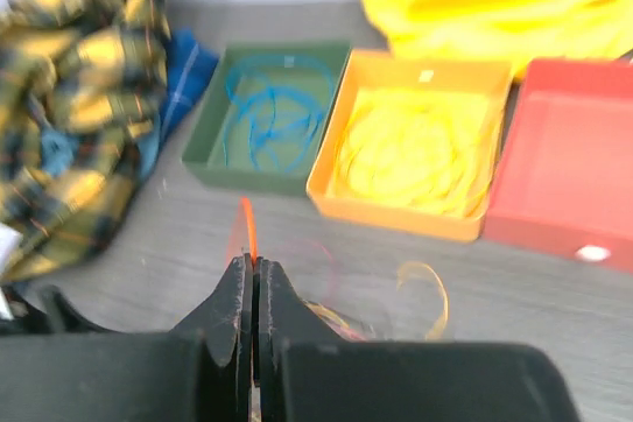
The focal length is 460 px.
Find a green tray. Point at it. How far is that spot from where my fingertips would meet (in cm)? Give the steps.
Where the fingertips would meet: at (258, 271), depth: about 14.9 cm
Green tray: at (204, 149), depth: about 62.7 cm
Forward = object depth - fingertip depth = 62.7 - 14.9 = 47.8 cm
Right of the fingertips: about -8.3 cm
Down from the fingertips: about -10.9 cm
Distance = sqrt(forward^2 + right^2 + down^2) = sqrt(47.8^2 + (-8.3)^2 + (-10.9)^2) = 49.7 cm
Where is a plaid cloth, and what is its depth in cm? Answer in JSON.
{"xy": [70, 62], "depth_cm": 60.0}
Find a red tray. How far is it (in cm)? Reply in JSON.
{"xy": [564, 190], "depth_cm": 46.2}
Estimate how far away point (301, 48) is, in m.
0.60
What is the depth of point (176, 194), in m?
0.64
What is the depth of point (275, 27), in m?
0.72
